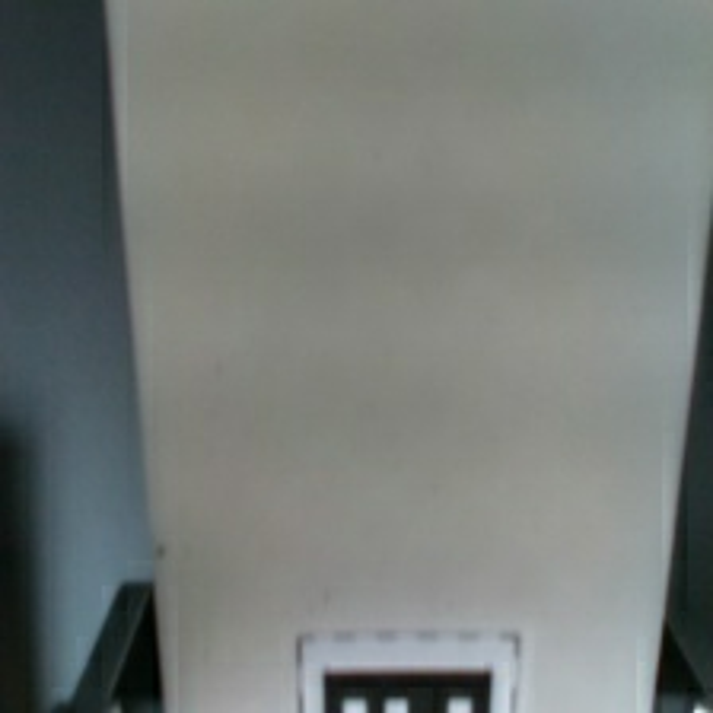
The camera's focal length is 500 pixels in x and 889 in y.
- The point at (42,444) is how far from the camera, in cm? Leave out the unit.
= 15.1
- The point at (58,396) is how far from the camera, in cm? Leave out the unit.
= 14.9
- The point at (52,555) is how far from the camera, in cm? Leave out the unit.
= 15.7
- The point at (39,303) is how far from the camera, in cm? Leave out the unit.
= 14.5
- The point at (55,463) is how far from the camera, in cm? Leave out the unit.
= 15.2
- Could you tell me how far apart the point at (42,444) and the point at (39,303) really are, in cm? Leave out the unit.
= 2.4
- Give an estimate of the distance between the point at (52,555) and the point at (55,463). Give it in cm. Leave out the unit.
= 1.8
